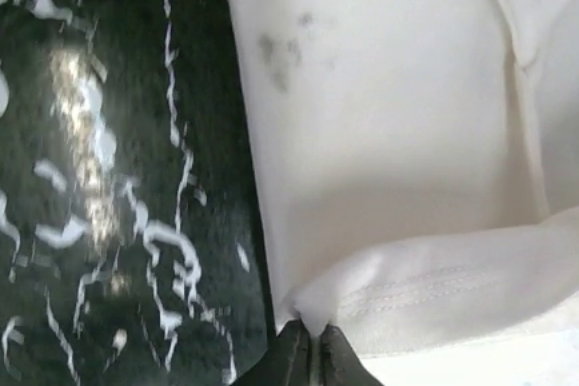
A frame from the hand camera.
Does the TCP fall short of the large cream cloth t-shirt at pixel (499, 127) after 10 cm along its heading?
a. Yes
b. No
b
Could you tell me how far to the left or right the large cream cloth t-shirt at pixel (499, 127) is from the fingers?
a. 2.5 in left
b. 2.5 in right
b
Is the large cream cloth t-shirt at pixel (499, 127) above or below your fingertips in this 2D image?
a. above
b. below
a
